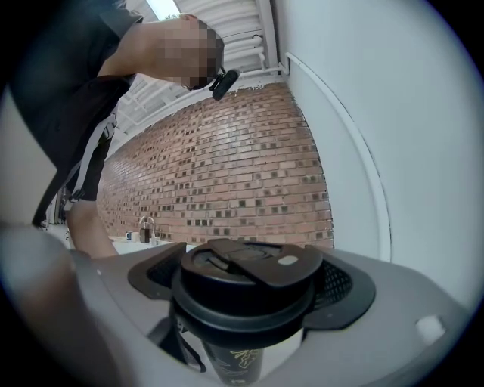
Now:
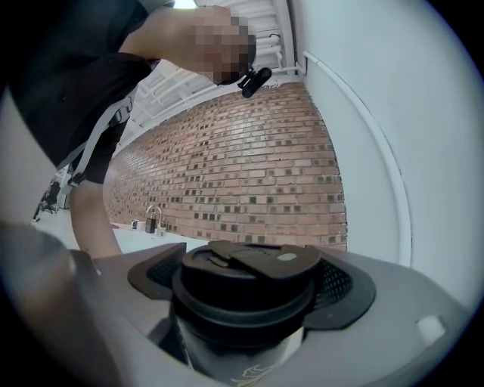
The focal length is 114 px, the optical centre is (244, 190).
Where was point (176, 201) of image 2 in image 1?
[168, 209]
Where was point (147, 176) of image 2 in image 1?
[136, 185]
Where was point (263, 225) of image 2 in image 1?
[254, 227]
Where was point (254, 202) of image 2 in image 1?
[243, 206]
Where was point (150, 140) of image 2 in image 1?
[136, 148]
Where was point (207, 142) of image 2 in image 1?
[194, 148]
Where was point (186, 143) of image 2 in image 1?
[173, 150]
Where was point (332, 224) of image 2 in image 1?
[318, 221]
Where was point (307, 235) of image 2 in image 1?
[295, 233]
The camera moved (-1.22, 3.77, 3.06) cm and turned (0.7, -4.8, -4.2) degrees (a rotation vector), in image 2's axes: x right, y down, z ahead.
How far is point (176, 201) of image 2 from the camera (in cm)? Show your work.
In image 1: (168, 209)
Lens distortion: too large to triangulate
Depth ≈ 89.7 cm
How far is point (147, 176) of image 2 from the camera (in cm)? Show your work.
In image 1: (136, 185)
Lens distortion: too large to triangulate
Depth ≈ 118.3 cm
